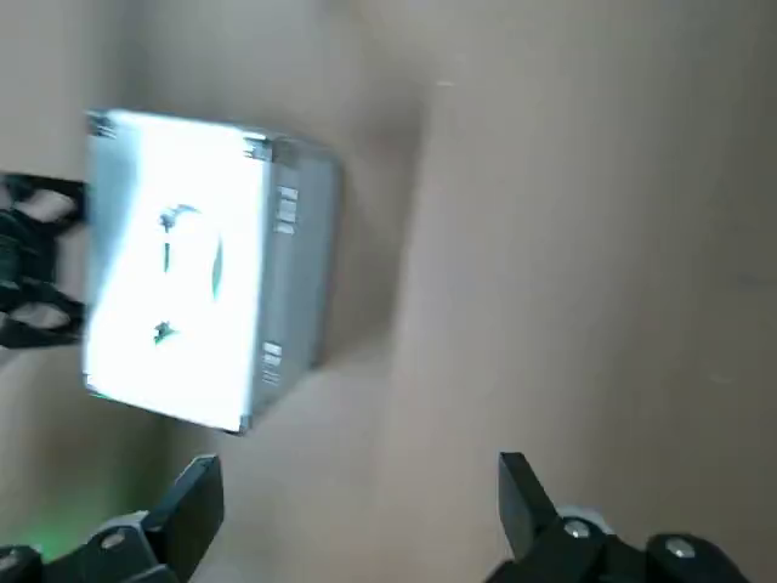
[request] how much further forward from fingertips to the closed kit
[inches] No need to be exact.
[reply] Still 9 inches.
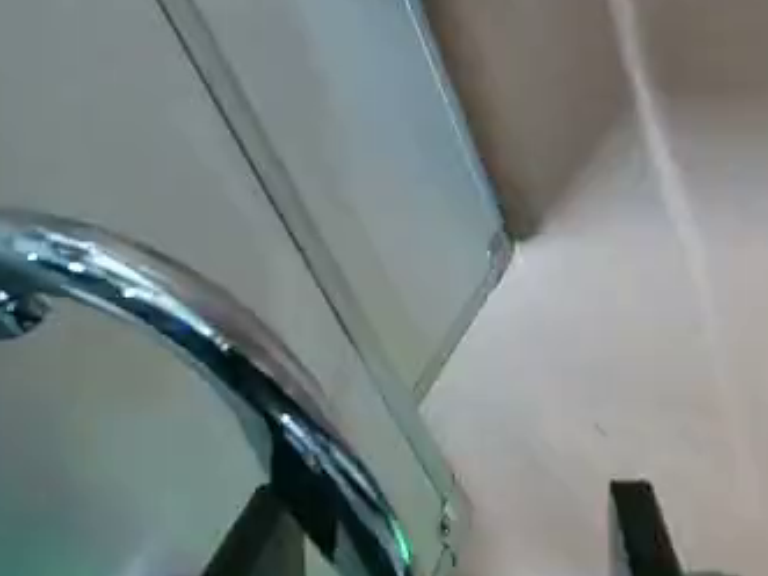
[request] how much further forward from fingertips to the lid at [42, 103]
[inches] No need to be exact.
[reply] Still 2 inches.
